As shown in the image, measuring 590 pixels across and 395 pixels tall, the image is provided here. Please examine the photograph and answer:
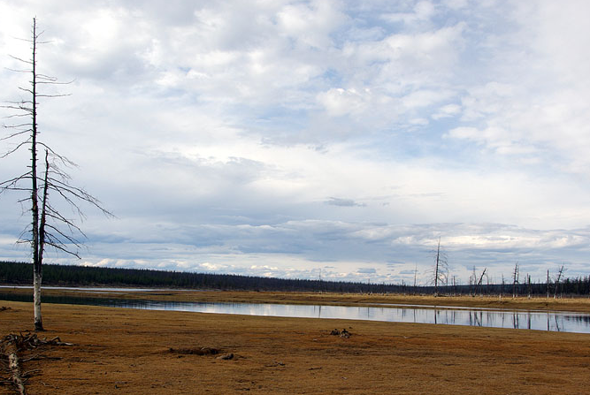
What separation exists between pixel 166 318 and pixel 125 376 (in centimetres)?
1733

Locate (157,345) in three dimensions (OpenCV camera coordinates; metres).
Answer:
(-4.33, 4.67, 16.46)

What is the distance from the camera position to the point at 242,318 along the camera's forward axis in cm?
3033

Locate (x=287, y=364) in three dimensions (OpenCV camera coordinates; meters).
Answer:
(-0.19, 4.36, 13.77)

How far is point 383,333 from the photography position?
77.6 feet

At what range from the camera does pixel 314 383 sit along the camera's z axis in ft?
37.1

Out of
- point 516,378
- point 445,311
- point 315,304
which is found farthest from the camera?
point 315,304

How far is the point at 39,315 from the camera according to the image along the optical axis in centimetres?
1841

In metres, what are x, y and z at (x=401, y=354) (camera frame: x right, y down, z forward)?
(3.23, 4.84, 16.48)

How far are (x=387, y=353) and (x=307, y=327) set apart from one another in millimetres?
9455

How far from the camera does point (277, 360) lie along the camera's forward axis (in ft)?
46.8

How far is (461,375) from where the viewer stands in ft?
42.6

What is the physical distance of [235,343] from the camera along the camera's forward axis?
17.8 m

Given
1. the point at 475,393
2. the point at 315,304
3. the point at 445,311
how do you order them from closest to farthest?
the point at 475,393
the point at 445,311
the point at 315,304

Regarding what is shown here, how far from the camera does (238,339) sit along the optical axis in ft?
61.8

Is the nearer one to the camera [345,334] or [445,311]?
[345,334]

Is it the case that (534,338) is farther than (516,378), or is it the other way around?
(534,338)

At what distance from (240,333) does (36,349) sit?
338 inches

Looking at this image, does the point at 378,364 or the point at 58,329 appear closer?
the point at 378,364

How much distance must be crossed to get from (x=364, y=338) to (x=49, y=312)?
18710mm

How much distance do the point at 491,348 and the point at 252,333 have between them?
8854 mm

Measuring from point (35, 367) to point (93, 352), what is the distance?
259 centimetres

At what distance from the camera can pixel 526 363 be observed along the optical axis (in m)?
15.4
